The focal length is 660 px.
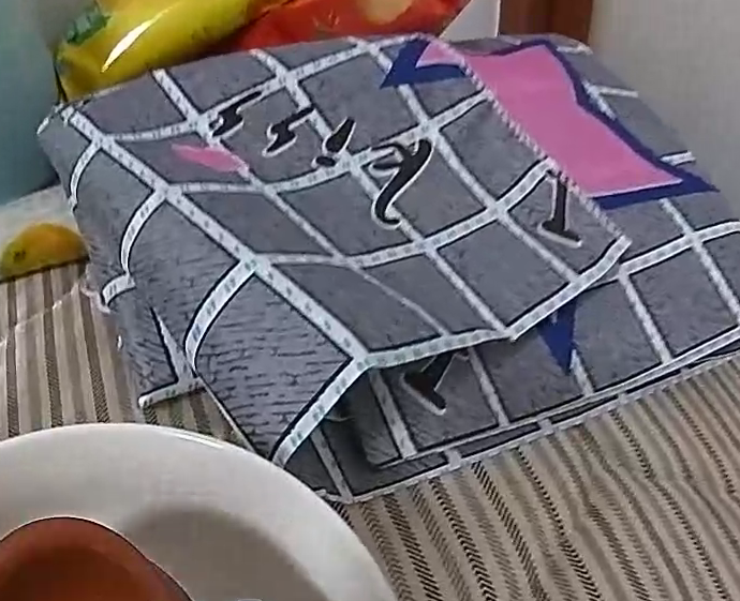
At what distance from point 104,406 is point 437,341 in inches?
4.51

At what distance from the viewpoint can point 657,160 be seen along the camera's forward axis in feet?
0.922

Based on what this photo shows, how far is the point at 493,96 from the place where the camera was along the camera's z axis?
267mm

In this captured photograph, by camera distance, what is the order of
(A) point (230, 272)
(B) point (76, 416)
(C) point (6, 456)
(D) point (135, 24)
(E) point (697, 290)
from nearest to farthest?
(C) point (6, 456), (A) point (230, 272), (B) point (76, 416), (E) point (697, 290), (D) point (135, 24)

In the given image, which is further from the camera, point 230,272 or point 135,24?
point 135,24

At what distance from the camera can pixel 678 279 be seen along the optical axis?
0.820 feet

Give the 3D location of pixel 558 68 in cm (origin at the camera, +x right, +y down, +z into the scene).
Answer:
(9.5, -11.5, 30.0)

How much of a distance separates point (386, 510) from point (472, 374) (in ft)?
0.188

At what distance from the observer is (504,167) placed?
258 mm

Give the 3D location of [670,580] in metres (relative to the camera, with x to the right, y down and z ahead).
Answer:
(0.101, 0.080, 0.182)

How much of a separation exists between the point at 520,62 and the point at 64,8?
0.935ft

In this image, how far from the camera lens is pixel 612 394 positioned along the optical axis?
23.6cm

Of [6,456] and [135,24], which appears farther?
[135,24]

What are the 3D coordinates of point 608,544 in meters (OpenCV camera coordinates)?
(0.079, 0.071, 0.189)

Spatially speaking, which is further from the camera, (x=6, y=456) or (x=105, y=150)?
(x=105, y=150)

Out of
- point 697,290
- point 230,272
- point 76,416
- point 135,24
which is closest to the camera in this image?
point 230,272

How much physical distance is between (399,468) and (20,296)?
17.2 centimetres

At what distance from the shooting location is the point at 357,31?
0.973 feet

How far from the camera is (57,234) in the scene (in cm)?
25.0

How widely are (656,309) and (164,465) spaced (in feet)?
0.655

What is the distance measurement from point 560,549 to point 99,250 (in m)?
0.182

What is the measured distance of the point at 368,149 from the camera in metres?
0.252

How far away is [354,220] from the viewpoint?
0.230 m
